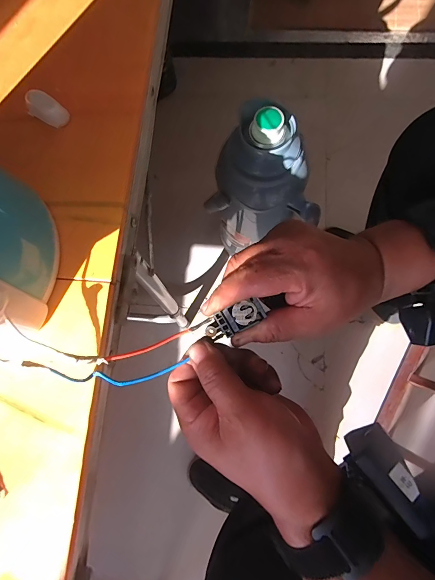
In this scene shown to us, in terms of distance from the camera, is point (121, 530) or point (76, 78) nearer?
point (76, 78)

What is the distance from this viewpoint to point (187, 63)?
922mm

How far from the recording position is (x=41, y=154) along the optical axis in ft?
0.918

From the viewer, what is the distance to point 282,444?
0.210m

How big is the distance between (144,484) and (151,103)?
32.31 inches

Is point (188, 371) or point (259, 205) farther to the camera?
point (259, 205)

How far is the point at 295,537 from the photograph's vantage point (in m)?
0.211

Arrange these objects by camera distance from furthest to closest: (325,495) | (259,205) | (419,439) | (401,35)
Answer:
(401,35), (419,439), (259,205), (325,495)

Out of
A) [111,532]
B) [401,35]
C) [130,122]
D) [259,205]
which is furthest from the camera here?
[401,35]

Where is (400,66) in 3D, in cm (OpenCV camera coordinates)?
(49.7, -60.8, 89.6)

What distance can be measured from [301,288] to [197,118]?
33.05 inches

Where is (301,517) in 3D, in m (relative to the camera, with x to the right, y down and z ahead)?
(0.053, 0.144, 0.208)

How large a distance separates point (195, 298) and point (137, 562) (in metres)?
0.581

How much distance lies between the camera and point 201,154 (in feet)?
2.954

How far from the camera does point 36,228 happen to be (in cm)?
24.7

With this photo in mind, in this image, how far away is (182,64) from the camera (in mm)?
919

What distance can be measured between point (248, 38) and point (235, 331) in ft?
3.454

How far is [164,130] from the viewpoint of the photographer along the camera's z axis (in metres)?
0.877

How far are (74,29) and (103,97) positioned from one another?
90mm

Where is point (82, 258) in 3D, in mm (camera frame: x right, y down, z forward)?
(-104, -24, 253)

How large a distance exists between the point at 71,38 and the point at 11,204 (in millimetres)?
191

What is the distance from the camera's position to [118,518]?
74.0 centimetres

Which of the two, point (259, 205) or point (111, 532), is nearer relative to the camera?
point (259, 205)
